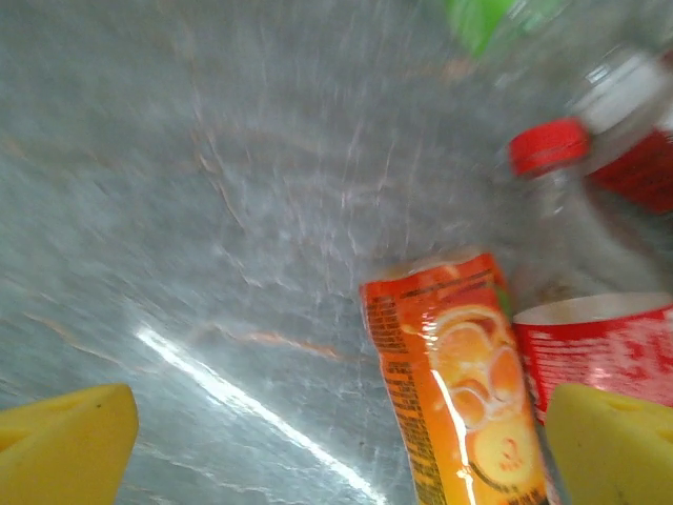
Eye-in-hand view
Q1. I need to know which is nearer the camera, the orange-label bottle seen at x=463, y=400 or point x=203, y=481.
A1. The orange-label bottle seen at x=463, y=400.

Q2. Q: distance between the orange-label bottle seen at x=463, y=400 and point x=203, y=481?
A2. ~160 mm.

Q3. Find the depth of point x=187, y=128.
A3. ~238 mm.

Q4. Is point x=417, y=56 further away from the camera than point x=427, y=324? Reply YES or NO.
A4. YES.

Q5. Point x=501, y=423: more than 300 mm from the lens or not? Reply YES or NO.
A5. NO.

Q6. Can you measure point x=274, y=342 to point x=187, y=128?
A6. ~133 mm.

